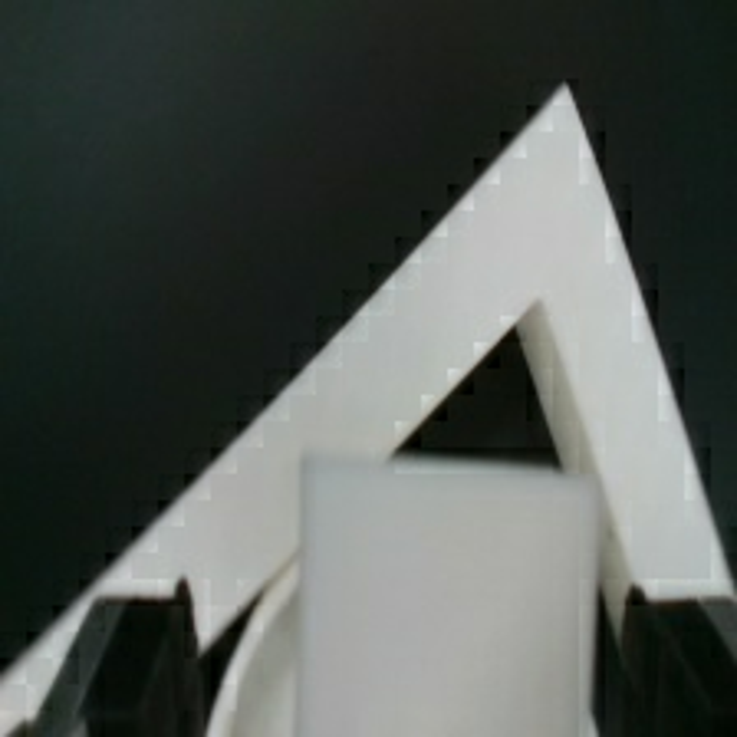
How long would a straight line from pixel [222, 281] to pixel [337, 97] be, in centimetres? Round it. Answer: 4 cm
Distance from camera to pixel [343, 445]: does it exceed 20 cm? (yes/no) Answer: No
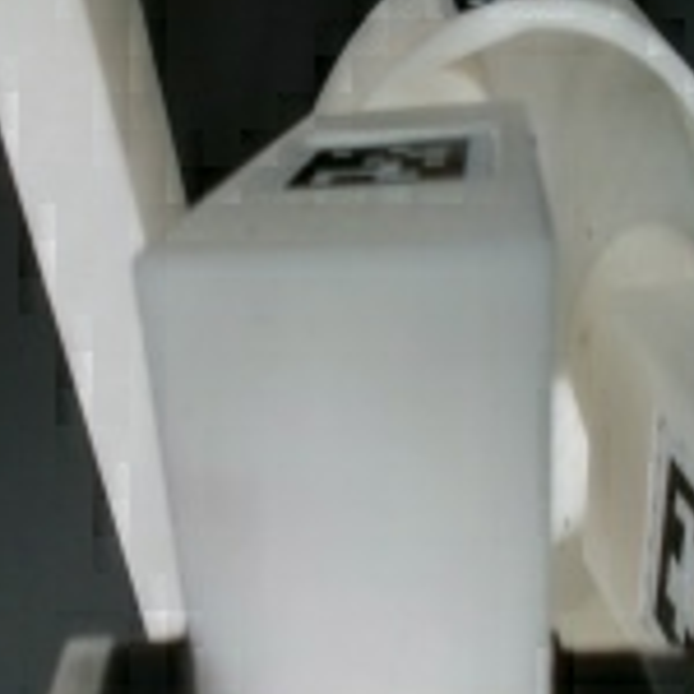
How long would a straight line from pixel [599, 381] to pixel [224, 90] be, in centimetres? Round it. Answer: 9 cm
Distance from camera to pixel [677, 626]: does it exceed 17 cm? (yes/no) Answer: No
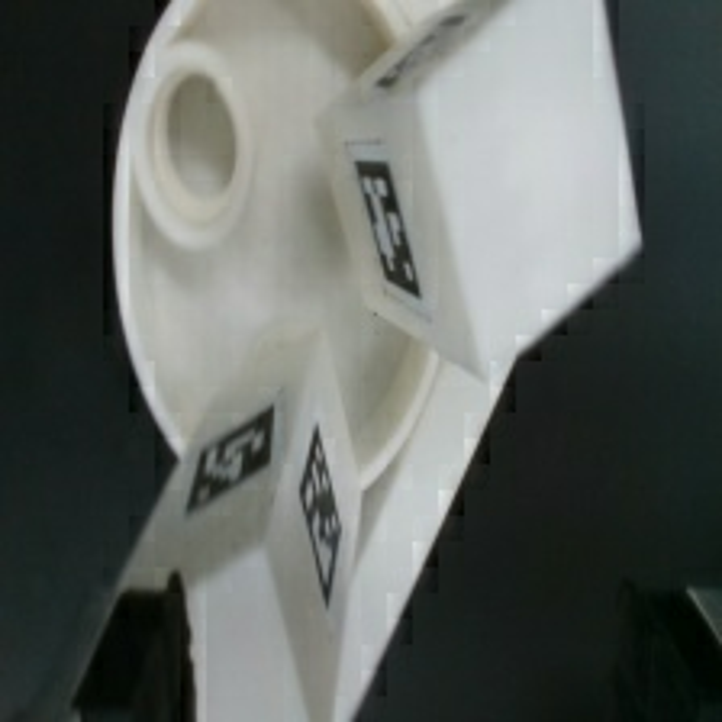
How long would a straight line from pixel [401, 288] to pixel [391, 539] be, in centimetres? Round it. Answer: 7 cm
Distance from camera to pixel [372, 381]: does it exceed 30 cm? (yes/no) Answer: No
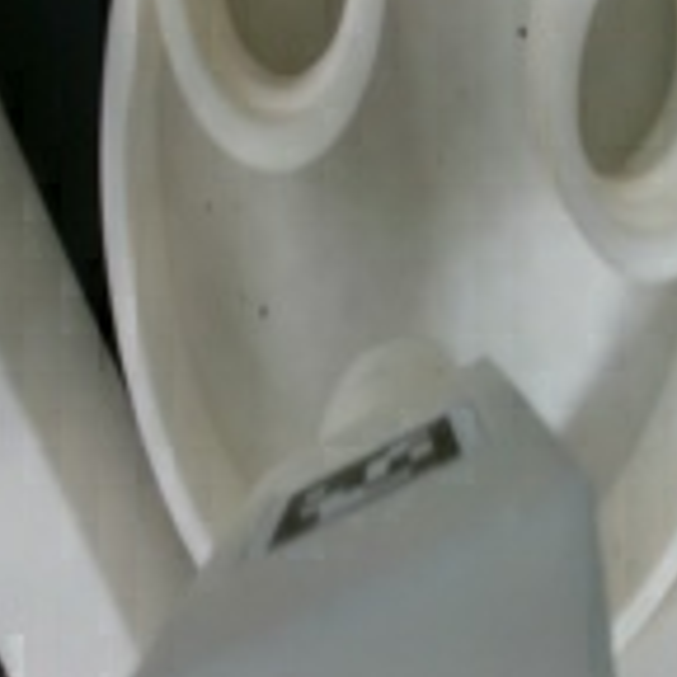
How long would a straight line from pixel [448, 289] to pixel [312, 373] be, in centimetres? Round it. Answer: 3 cm
Distance from camera to pixel [35, 260]: does it exceed 24 cm? (yes/no) Answer: No
